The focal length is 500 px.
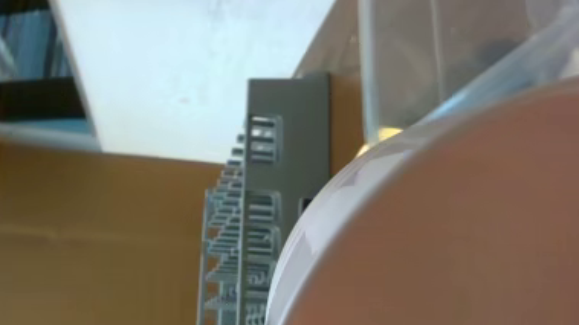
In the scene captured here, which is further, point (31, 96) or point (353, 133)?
point (31, 96)

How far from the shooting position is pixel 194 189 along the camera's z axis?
3.953 feet

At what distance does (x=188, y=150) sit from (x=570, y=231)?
3.525 feet

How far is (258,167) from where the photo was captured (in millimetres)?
568

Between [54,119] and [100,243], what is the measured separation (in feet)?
1.050

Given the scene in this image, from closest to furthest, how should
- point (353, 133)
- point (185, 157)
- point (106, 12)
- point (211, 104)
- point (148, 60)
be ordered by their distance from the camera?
point (353, 133)
point (106, 12)
point (148, 60)
point (211, 104)
point (185, 157)

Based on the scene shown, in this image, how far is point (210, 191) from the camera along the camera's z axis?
97.8 cm

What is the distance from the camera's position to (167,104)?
3.040ft

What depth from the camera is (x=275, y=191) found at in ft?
1.841

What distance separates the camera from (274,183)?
1.851ft

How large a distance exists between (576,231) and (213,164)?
113.1 cm

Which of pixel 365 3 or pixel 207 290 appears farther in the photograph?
pixel 207 290

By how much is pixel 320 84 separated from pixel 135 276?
74.2 centimetres

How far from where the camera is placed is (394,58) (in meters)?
0.225

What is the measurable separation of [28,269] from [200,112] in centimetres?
56.6

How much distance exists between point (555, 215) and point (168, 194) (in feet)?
3.693

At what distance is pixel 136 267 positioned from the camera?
1133mm

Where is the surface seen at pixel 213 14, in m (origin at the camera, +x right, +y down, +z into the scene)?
(-0.102, -0.195, 0.666)

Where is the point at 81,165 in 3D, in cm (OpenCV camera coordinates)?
(-50.3, 0.7, 116.5)

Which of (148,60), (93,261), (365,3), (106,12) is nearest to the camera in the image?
(365,3)

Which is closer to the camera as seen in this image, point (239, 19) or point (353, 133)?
point (353, 133)

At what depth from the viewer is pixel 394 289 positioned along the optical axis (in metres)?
0.124

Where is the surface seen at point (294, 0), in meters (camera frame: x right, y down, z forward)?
(0.004, -0.202, 0.642)
